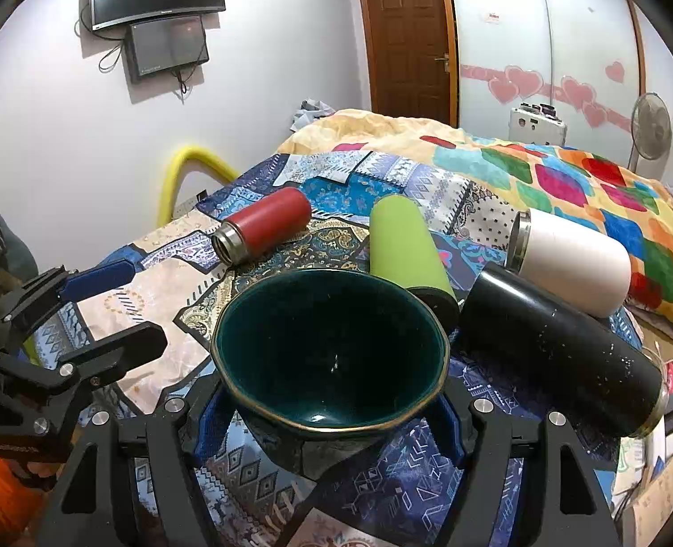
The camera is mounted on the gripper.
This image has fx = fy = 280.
How far back from the lens is the spot at pixel (172, 425)? (Unit: inches) Reply in plain English.
The depth of the spot at pixel (172, 425) is 2.4 inches.
Which is closest to the camera between the spot at pixel (535, 142) and the spot at pixel (413, 192)? Reply in plain English.
When the spot at pixel (535, 142) and the spot at pixel (413, 192) are compared by distance to the camera, the closer is the spot at pixel (413, 192).
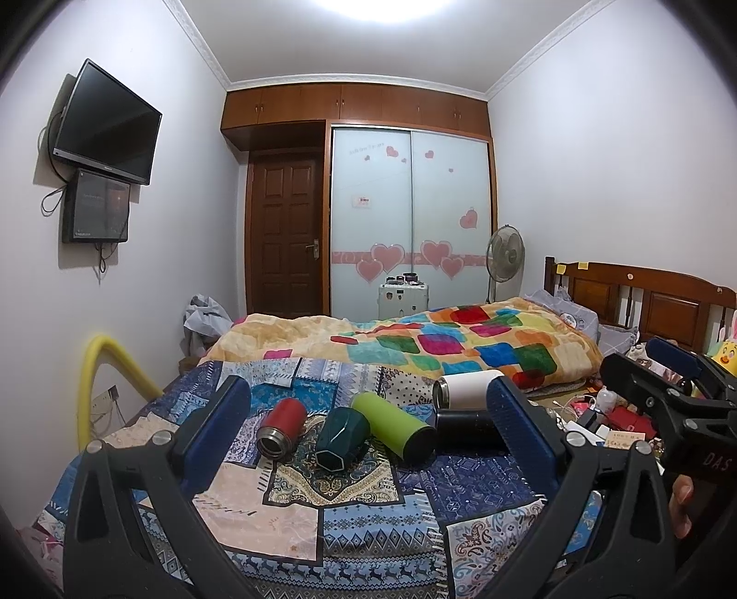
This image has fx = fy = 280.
How far back from the lens is the spot at pixel (388, 399)? (Unit: inches) Reply in plain English.
The depth of the spot at pixel (388, 399) is 28.9 inches.
Which is closest to the camera between the spot at pixel (460, 505) and the spot at pixel (581, 118)? Reply in plain English.
When the spot at pixel (460, 505) and the spot at pixel (581, 118) are compared by distance to the camera, the closer is the spot at pixel (460, 505).
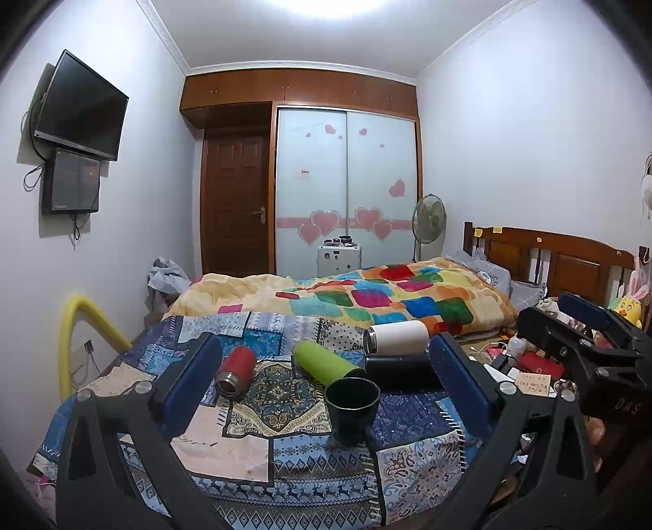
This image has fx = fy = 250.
How far back from the lens is the spot at pixel (433, 159)? (Unit: inches) Reply in plain English.
The depth of the spot at pixel (433, 159) is 86.5 inches.
Which is closest to the camera between the spot at pixel (454, 391) and the spot at pixel (161, 221)? Reply in plain English.
When the spot at pixel (454, 391) and the spot at pixel (161, 221) are compared by distance to the camera, the closer is the spot at pixel (454, 391).
